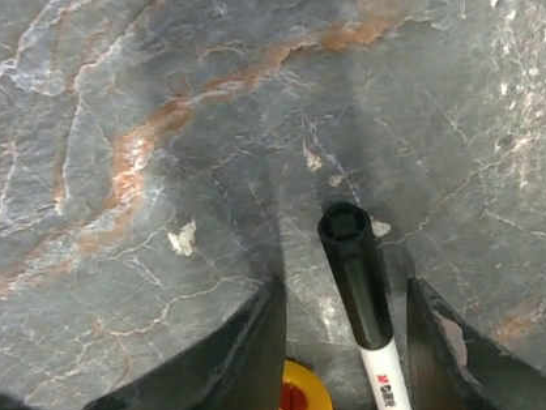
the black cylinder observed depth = 133 millimetres
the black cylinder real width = 12 millimetres
